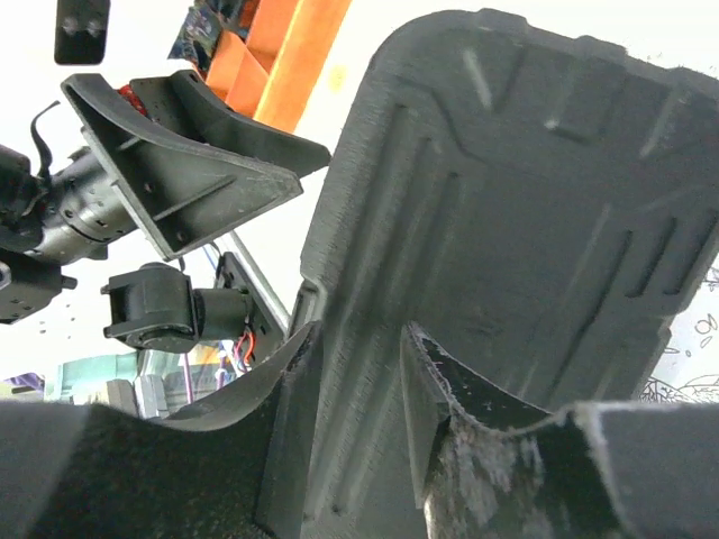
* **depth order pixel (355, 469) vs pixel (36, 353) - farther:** Pixel (36, 353)
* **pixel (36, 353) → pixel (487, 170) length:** 47 cm
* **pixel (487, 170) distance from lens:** 14 cm
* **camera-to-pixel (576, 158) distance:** 14 cm
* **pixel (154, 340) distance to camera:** 44 cm
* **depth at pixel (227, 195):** 23 cm
